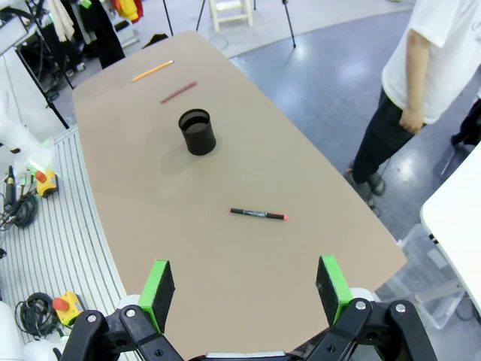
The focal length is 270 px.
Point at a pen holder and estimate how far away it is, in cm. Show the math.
Position in the image: (194, 122)
Opposite edges: (191, 110), (202, 154)
Size in pixels = sqrt((202 - 191)^2 + (154 - 110)^2) = 45 px
Physical size: about 12.0 cm
Distance = focal length * physical size / size in pixels = 270 * 12.0 / 45 = 72.0 cm
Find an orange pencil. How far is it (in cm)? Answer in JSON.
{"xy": [170, 62], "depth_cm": 96.3}
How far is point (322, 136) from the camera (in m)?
1.869
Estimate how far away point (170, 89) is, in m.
0.881
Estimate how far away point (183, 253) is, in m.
0.605
